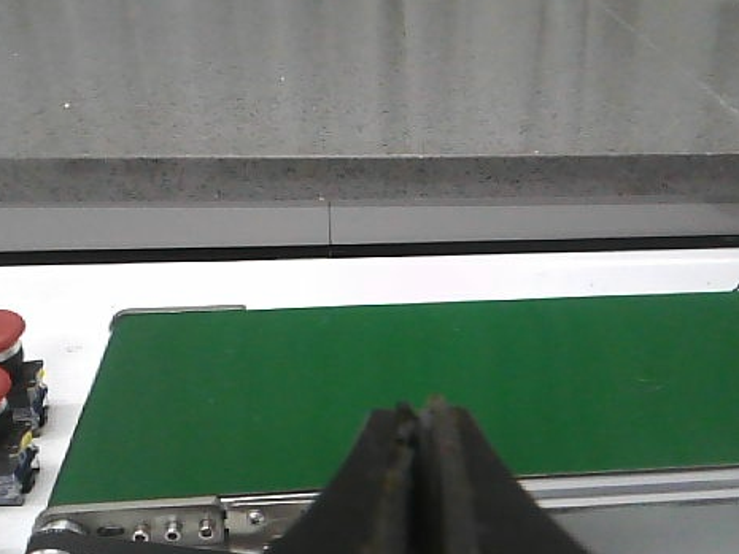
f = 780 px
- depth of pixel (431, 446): 106 mm
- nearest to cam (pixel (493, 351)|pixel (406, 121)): pixel (493, 351)
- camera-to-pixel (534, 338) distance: 457 mm
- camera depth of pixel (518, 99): 739 mm
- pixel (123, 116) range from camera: 683 mm
